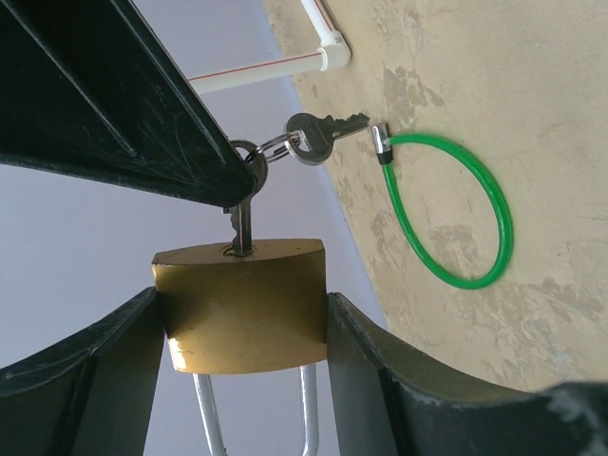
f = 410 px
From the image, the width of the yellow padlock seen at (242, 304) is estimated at 3.8 cm.
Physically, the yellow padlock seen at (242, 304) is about 5.3 cm in length.
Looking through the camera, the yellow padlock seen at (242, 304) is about 12.7 cm away.
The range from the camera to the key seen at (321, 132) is 13.6 cm.
